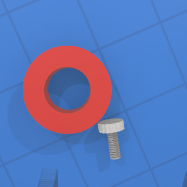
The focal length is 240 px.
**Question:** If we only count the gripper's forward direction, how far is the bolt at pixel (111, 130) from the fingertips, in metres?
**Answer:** Something like 0.039 m.

